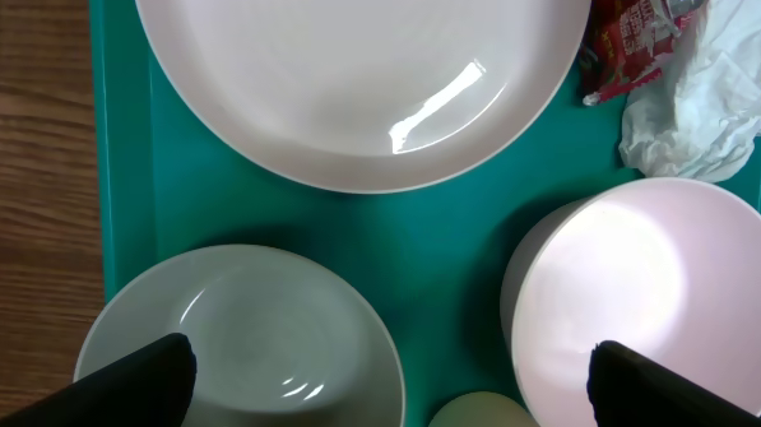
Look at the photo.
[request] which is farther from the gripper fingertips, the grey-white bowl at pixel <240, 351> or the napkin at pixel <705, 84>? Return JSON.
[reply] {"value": "napkin"}
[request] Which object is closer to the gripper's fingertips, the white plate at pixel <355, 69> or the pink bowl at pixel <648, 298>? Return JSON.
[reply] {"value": "white plate"}
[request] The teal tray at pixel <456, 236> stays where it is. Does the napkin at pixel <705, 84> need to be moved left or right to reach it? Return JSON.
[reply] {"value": "left"}
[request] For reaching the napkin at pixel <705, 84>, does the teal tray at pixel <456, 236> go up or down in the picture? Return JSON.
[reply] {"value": "up"}
